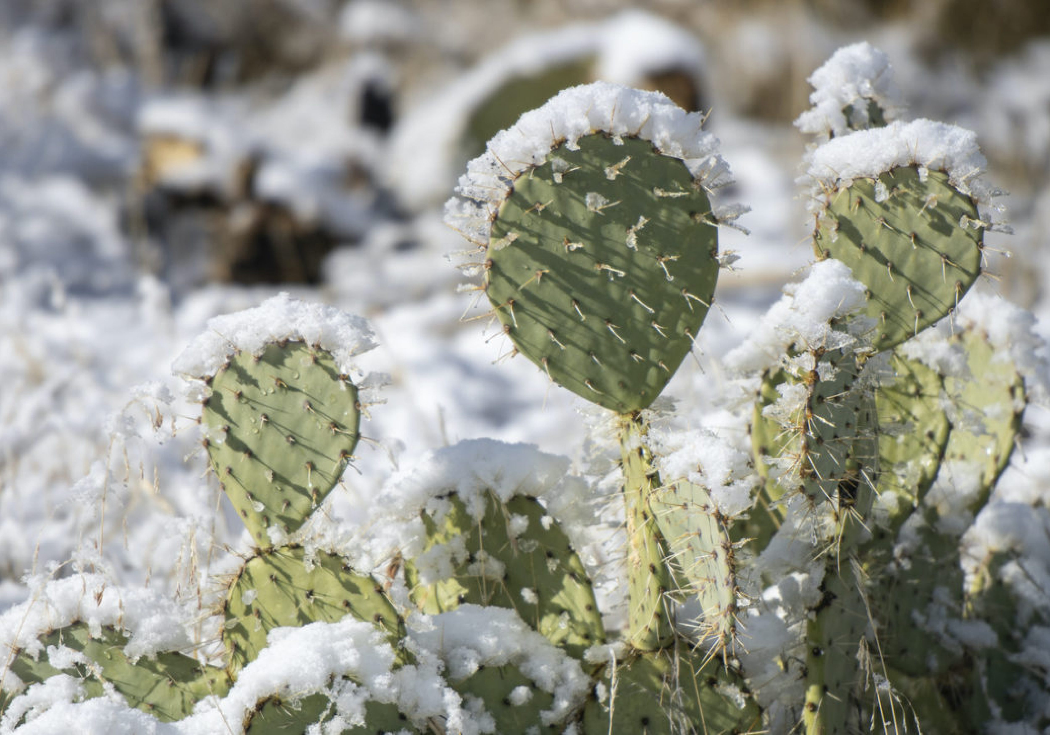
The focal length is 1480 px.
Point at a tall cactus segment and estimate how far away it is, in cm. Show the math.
Location: (602, 272)
Endpoints: (576, 87), (656, 646)
Apparent size = √((656 − 576)² + (646 − 87)²) = 565 px
Real size ≈ 35.0 cm
Depth = focal length × real size ÷ apparent size = 1480 × 35.0 ÷ 565 = 91.7 cm
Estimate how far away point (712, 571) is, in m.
0.902
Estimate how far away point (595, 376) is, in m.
0.918
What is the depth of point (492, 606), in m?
0.976
